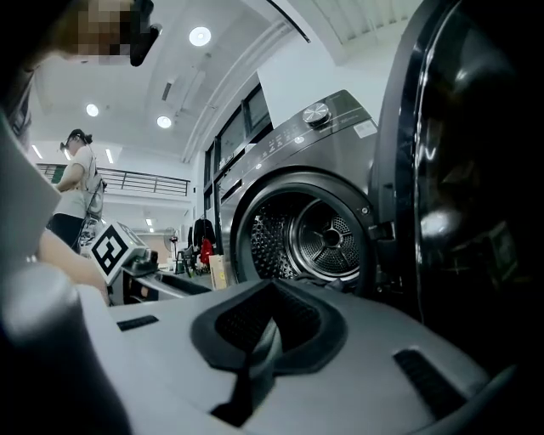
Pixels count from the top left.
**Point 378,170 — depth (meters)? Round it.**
Estimated at 0.13m.

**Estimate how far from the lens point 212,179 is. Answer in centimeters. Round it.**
Approximately 352cm.

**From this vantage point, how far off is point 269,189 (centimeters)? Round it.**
Looks like 35cm.

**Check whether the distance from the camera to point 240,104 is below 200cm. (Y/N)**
N

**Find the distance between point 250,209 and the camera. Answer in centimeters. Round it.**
41cm.

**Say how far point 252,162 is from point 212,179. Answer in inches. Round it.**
roughly 145in

